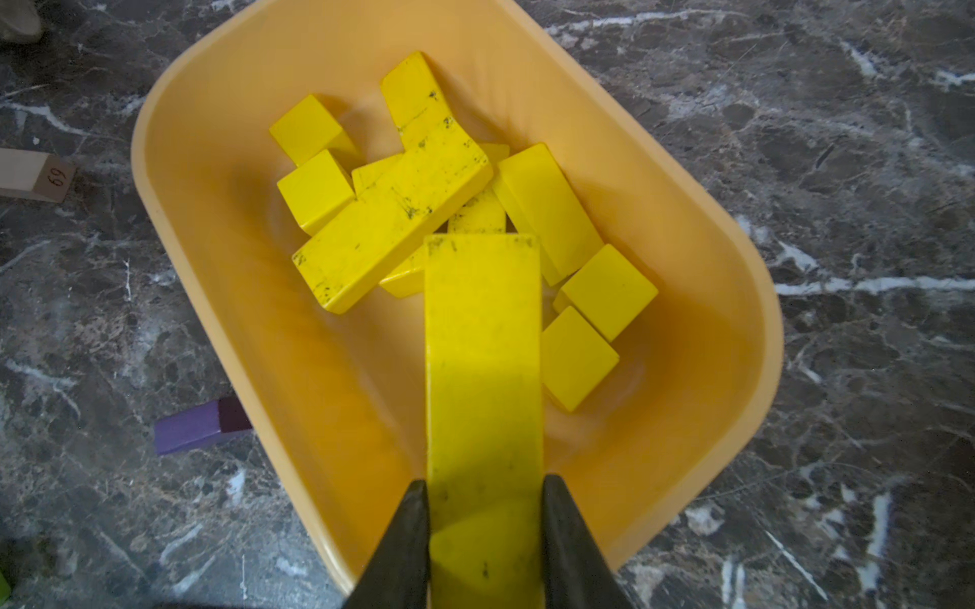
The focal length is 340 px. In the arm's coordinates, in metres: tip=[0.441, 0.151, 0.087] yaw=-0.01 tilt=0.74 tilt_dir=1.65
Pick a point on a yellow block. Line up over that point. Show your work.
Yellow block: pixel (482, 303)
Spot straight below the gripper: (487, 496)
Error right in the picture ~ 0.001 m
Error up in the picture ~ 0.045 m
Picture right, in the arm's axes = (cos(yaw), sin(yaw)) = (cos(-0.01), sin(-0.01)) = (1.000, -0.010)
Picture up, in the arm's axes = (-sin(yaw), cos(yaw)) = (0.010, 1.000)
Move = error right * picture right + error up * picture up = 0.001 * (1.000, -0.010) + 0.045 * (0.010, 1.000) = (0.001, 0.045) m
Target = tip + move = (0.441, 0.151) + (0.001, 0.045) = (0.442, 0.196) m
Distance to move = sqrt(0.001**2 + 0.045**2) = 0.045 m
Already lined up (within 0.02 m)? 0.045 >= 0.02, so no
